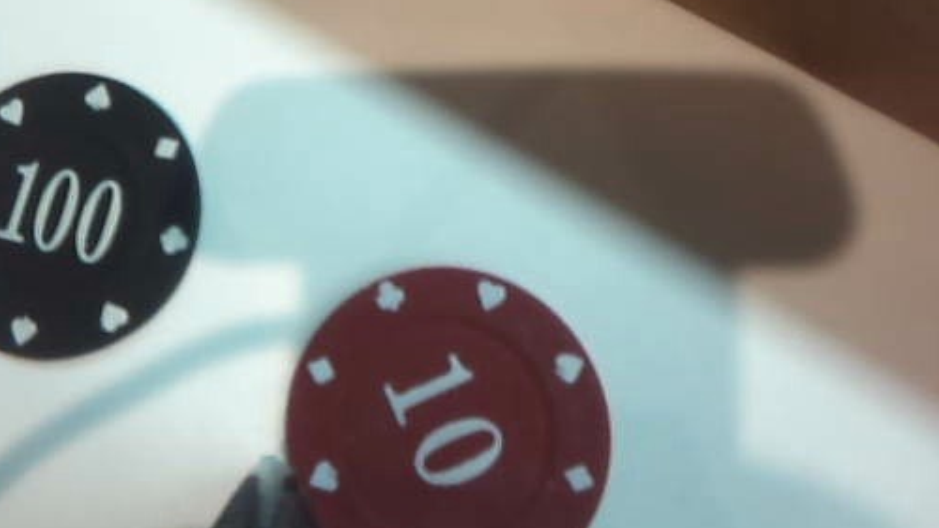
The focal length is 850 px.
* **the black chip at <62, 205> left-right relation to gripper:** left
* **distance, fingertips to the red chip at <449, 431> (cm):** 2.2
